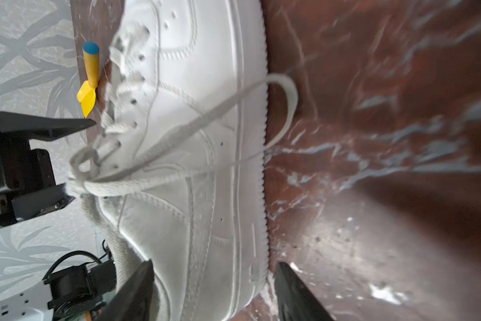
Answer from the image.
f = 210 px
I'm aiming for the shoe at (170, 188): left or right from here?
a. right
b. left
b
Is the shoe at (170, 188) higher or lower than the gripper's aim point in the wrist camera, and by what distance?
0.017 metres up
Ignoring left-right and up-down, how far ahead of the fingers along the approach axis is the shoe at (170, 188)?
a. 0.035 metres
b. 0.054 metres
c. 0.082 metres
a
